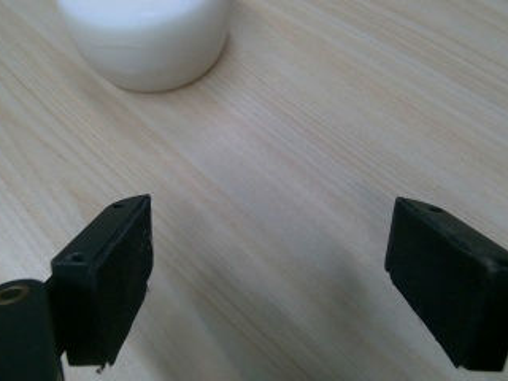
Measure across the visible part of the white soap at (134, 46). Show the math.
True span ≈ 5.6 cm
Edge pixels: (76, 46), (223, 46)
Span in the image = 223 - 76 = 147 px
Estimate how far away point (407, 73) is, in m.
0.150
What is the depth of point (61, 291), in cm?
6.3
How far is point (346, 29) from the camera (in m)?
0.160
